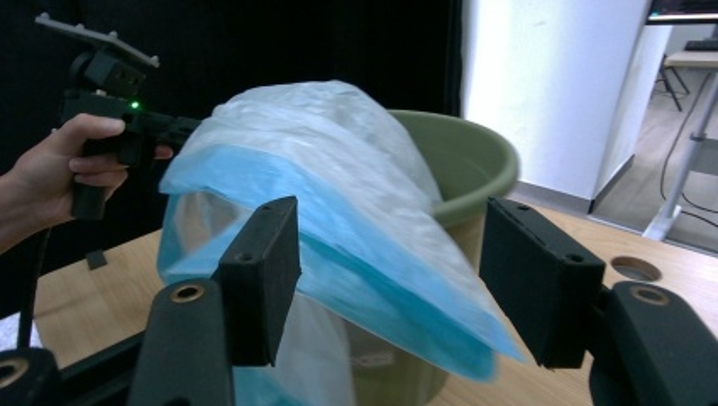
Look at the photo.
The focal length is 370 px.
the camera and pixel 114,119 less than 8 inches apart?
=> no
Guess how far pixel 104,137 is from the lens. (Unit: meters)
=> 0.311 meters
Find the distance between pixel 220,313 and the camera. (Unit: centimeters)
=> 6.0 centimeters
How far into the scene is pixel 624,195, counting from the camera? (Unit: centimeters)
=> 184.7 centimeters
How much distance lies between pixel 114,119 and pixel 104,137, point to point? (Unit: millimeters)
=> 18 millimeters
